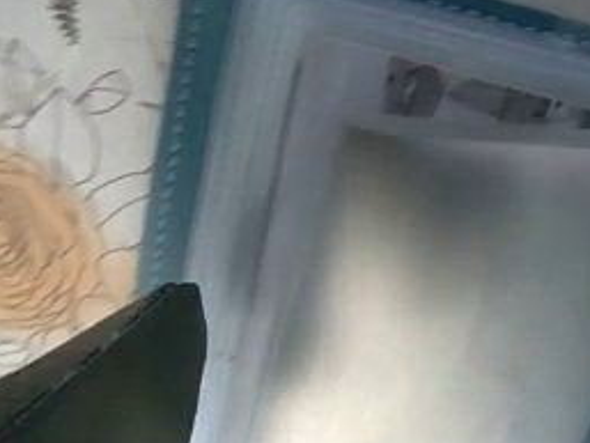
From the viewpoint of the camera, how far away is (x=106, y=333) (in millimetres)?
124

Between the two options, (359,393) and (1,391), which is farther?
(359,393)

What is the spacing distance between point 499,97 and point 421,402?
4.7cm

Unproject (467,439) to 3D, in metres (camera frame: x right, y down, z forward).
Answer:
(0.026, 0.033, 0.150)

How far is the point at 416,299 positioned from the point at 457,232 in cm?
1.2

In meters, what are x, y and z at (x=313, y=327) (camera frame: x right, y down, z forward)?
(0.003, 0.015, 0.148)

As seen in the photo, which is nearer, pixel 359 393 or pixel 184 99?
pixel 359 393

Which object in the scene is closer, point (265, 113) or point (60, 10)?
point (265, 113)

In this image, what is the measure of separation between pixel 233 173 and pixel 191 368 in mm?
29

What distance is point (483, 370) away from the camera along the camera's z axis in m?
0.144

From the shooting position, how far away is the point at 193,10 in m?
0.166

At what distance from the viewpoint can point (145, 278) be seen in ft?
0.625

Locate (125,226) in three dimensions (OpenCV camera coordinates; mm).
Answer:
(-30, 1, 187)

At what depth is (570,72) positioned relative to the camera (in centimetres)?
13.2

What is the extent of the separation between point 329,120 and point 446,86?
0.66 inches

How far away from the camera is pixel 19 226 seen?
0.195 m

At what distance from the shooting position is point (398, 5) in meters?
0.142

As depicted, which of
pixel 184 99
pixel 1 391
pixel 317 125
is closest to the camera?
pixel 1 391

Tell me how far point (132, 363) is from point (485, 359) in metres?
0.052

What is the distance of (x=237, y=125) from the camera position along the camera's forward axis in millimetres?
148

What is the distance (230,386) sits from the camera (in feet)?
0.526

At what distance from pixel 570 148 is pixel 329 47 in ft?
0.115

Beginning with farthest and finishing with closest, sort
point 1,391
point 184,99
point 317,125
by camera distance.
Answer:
point 184,99 > point 317,125 > point 1,391
